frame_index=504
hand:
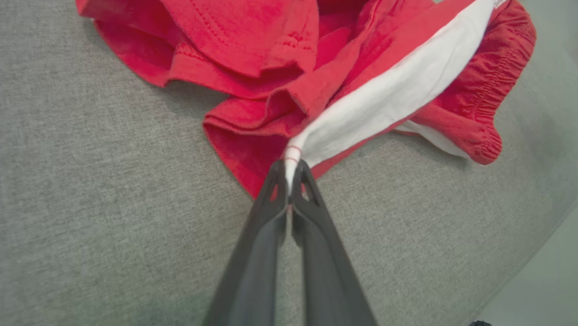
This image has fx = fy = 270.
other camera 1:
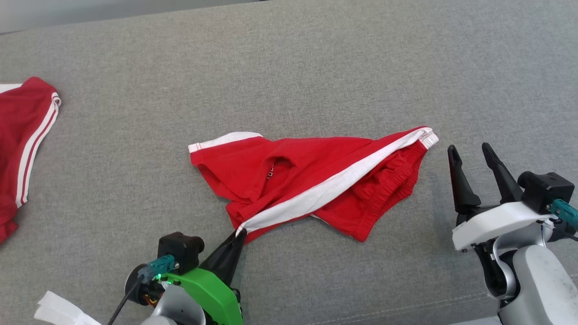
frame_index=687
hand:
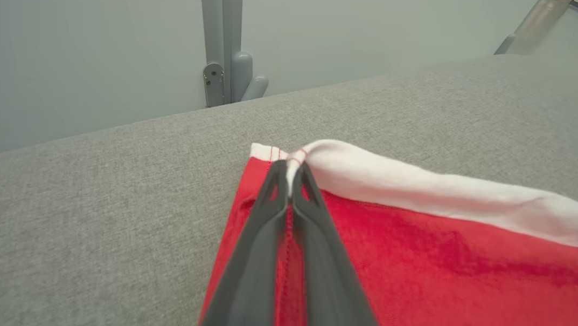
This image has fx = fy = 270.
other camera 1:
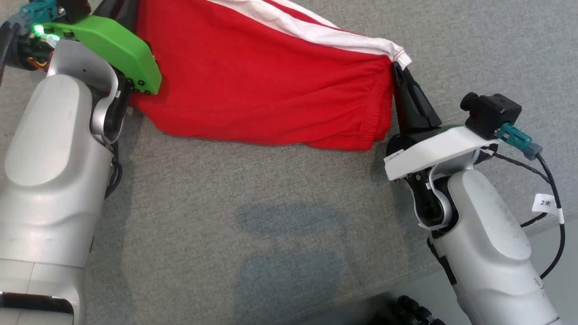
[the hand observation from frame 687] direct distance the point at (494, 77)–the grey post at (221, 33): 39.6 centimeters
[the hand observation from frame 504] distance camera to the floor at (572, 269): 23.1 centimeters
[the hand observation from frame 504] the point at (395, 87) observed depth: 12.6 centimeters
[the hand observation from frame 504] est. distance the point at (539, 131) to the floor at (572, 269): 13.1 centimeters
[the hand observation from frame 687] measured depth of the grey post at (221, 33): 42.6 centimeters
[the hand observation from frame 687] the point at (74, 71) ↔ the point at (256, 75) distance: 30.0 centimeters
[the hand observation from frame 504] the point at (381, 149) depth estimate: 17.0 centimeters
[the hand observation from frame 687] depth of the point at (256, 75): 52.8 centimeters
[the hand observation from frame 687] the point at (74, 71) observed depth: 35.6 centimeters
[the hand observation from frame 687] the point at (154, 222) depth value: 12.3 centimeters
